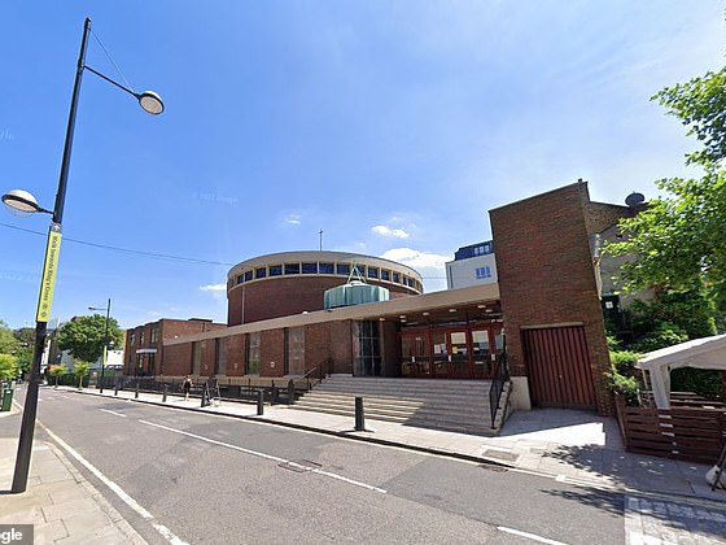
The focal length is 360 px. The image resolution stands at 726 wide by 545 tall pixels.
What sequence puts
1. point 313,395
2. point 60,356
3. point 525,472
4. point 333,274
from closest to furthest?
point 525,472
point 313,395
point 333,274
point 60,356

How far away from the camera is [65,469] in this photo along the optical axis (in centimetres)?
726

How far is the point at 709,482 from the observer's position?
5812mm

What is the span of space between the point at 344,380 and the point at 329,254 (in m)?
16.9

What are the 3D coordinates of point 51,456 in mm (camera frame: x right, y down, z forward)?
(-7442, 4385, 8442)

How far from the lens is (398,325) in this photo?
19700mm

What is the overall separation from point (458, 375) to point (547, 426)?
6.54 metres

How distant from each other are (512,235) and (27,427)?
13829mm

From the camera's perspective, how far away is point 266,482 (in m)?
6.35

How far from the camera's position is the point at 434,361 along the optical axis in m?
17.4

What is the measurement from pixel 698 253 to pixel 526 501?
6283 millimetres

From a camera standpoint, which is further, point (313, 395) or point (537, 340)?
point (313, 395)

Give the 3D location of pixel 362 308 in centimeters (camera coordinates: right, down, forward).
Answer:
(-3, 177, 1756)

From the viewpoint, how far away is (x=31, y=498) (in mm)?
5351

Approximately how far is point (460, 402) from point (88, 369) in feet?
197

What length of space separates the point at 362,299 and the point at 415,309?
534cm

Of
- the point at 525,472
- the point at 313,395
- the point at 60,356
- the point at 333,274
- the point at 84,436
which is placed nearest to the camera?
the point at 525,472

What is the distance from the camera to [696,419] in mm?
7211

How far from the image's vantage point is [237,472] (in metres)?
6.92

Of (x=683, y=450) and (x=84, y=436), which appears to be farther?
(x=84, y=436)

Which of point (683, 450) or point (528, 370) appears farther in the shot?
point (528, 370)

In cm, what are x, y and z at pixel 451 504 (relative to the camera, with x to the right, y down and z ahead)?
(132, 344, 530)

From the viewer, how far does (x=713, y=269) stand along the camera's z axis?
714cm
